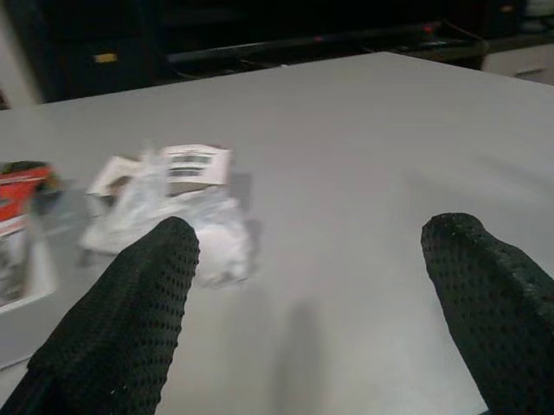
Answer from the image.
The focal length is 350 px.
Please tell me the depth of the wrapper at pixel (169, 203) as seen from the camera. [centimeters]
22.1 centimeters
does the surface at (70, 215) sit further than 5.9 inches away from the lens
yes
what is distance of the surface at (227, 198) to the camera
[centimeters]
22.3 centimeters
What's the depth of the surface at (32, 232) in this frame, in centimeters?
22.0 centimeters
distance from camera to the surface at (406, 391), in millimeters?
149 millimeters
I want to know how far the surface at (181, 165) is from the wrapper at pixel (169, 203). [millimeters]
40 millimeters
